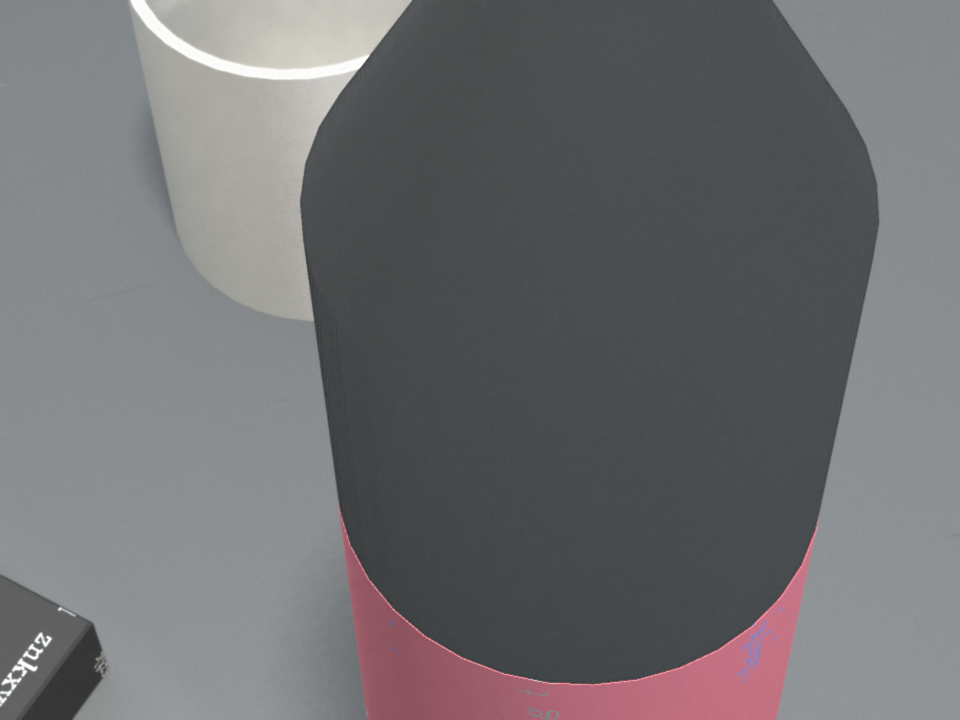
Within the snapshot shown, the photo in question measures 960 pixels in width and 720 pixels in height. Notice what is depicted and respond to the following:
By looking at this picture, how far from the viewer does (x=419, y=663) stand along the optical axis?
1.262 ft

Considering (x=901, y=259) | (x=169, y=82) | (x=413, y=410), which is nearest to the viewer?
(x=413, y=410)

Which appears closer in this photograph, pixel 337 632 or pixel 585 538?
pixel 585 538

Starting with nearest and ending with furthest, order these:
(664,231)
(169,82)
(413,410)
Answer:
(664,231) → (413,410) → (169,82)

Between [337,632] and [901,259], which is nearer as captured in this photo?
[337,632]

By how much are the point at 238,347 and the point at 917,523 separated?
190 mm

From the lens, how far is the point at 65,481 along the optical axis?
57.7 centimetres

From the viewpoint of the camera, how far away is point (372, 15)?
62.6cm

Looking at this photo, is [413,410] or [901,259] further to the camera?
[901,259]

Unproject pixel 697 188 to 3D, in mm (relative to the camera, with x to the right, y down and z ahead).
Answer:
(29, -23, 291)

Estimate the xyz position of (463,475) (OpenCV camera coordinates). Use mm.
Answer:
(-2, 17, 322)

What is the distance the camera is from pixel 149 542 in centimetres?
56.5

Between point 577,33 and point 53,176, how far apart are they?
1.265ft

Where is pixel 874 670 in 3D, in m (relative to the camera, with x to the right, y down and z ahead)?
(0.098, 0.077, 0.540)

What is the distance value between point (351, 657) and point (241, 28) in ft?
0.627

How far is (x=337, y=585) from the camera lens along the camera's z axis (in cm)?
55.7

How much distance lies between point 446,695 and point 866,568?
20.0 centimetres

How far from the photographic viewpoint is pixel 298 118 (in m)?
0.537

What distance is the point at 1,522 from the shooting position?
570 millimetres

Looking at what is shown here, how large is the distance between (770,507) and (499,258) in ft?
0.239

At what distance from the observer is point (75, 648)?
0.520 meters

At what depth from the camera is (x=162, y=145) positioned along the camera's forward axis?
22.98 inches

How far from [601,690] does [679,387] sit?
85 mm
